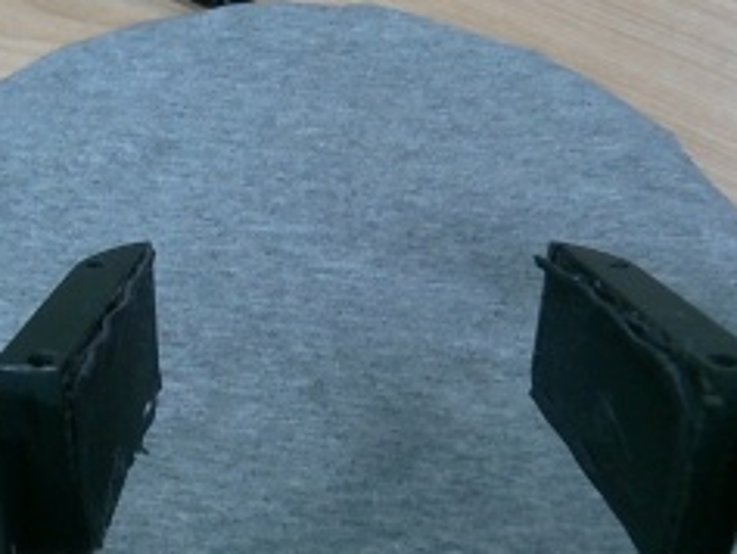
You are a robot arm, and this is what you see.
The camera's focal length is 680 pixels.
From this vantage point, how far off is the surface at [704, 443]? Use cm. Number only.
7.1
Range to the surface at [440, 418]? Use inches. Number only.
5.6
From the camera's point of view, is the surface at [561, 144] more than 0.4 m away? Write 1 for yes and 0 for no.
0
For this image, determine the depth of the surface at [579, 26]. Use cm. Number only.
20.1
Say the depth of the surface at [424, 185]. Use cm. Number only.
16.5
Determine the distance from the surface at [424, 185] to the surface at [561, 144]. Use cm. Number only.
3.6
